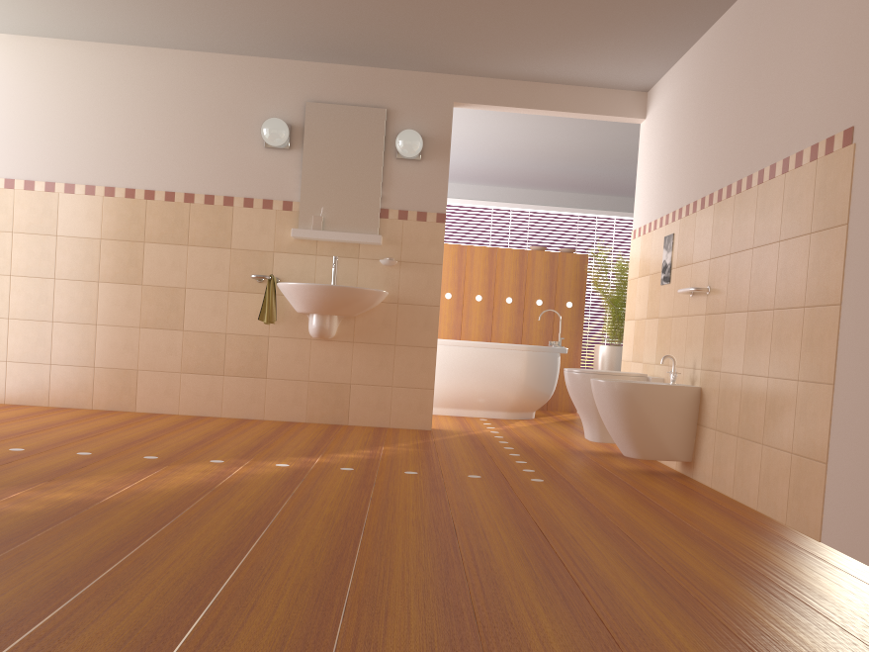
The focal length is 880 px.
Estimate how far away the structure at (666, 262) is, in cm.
494.0
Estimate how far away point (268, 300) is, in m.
5.35
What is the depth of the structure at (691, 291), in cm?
434.6
